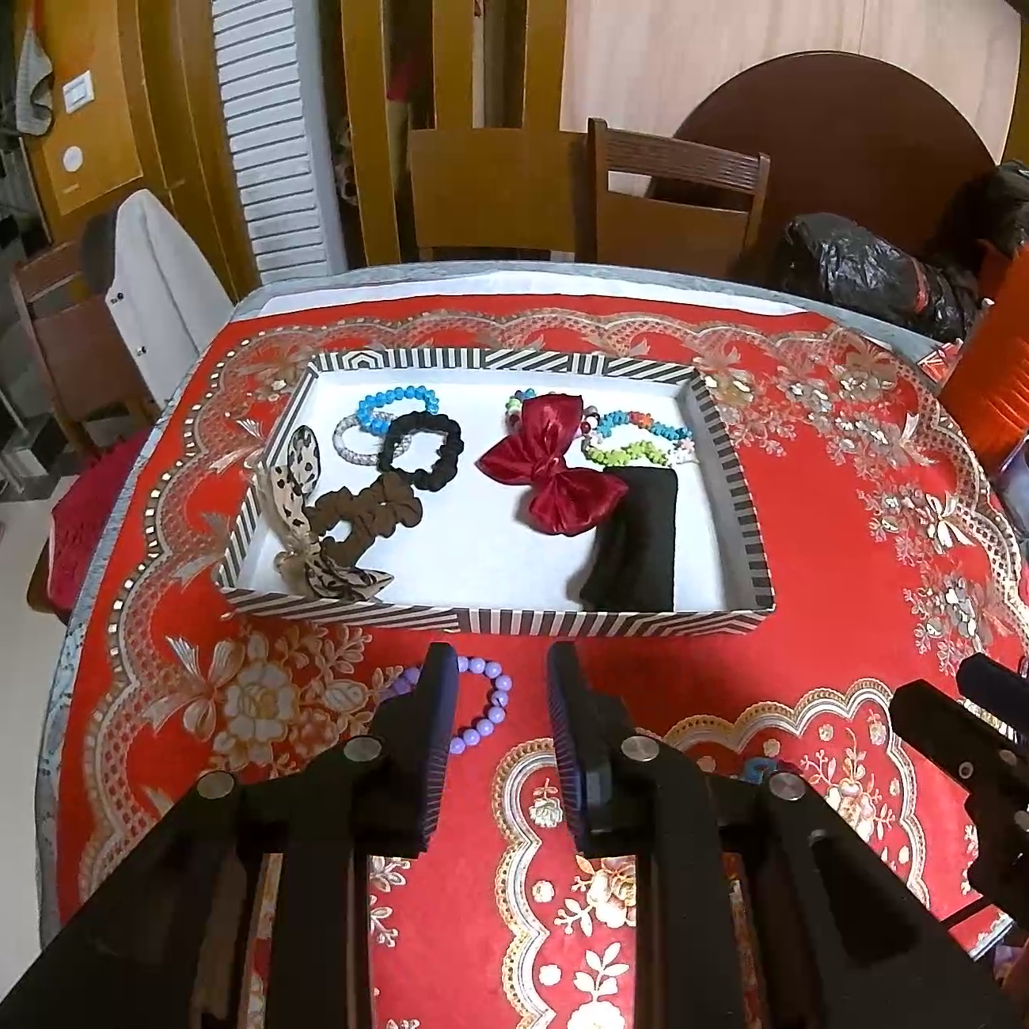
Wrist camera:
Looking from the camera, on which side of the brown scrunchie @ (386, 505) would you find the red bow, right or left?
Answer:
Right.
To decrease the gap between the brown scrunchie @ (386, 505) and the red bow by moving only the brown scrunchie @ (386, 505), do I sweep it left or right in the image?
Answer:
Right.
